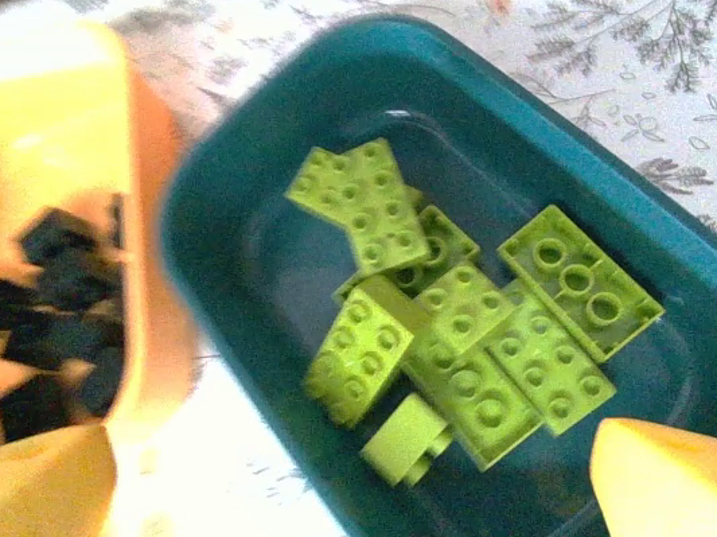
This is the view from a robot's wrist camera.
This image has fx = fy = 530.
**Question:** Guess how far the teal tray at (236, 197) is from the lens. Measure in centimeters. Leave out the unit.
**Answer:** 27.3

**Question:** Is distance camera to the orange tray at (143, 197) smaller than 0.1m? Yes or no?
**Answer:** No.

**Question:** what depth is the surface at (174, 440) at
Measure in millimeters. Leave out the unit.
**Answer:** 280

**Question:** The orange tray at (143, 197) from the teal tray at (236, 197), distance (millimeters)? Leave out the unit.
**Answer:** 46

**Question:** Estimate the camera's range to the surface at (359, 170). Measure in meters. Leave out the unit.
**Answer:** 0.252

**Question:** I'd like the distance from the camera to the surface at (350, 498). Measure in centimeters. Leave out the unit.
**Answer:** 19.8

